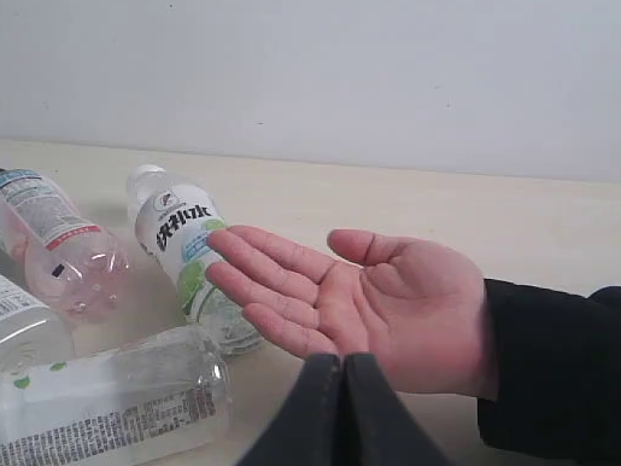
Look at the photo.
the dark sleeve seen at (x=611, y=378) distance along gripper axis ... 0.117 m
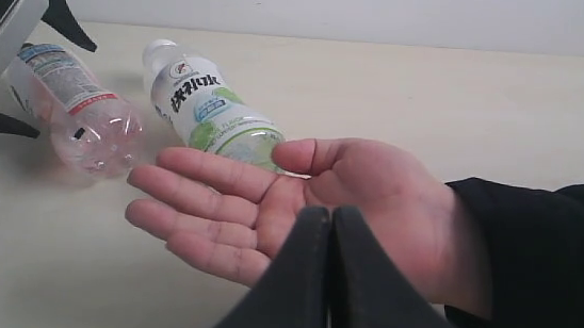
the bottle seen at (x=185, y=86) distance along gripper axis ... 0.316 m
